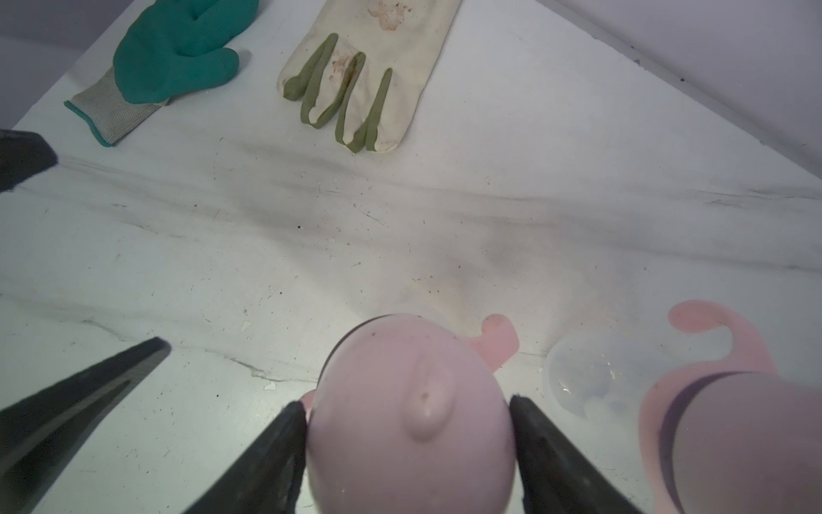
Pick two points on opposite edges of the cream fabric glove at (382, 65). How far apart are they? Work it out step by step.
Real span ≈ 13.5 cm
Opposite edges: (307, 33), (425, 83)
Span in pixels = sqrt((425 - 307)^2 + (83 - 33)^2) = 128 px
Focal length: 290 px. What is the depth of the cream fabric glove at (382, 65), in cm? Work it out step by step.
Depth = focal length * real span / span in pixels = 290 * 13.5 / 128 = 30.6 cm
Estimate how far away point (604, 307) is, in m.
0.247
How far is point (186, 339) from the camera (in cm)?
26.6
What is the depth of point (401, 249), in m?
0.266
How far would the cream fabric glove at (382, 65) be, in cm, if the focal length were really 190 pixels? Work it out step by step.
Depth = focal length * real span / span in pixels = 190 * 13.5 / 128 = 20.0 cm
